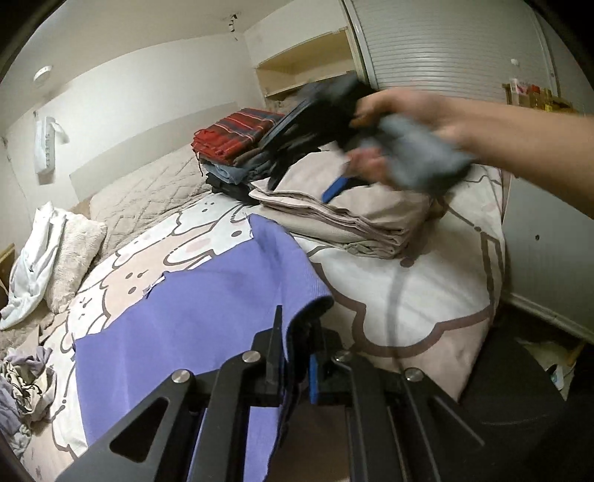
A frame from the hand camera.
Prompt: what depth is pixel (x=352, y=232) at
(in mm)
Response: 312 millimetres

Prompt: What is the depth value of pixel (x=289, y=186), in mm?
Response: 439 millimetres

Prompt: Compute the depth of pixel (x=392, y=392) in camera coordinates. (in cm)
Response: 6.1 centimetres

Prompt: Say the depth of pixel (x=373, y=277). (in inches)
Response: 10.4 inches

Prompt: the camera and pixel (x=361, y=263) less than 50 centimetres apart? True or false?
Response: True

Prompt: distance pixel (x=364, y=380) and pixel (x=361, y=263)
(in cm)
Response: 24.0 centimetres

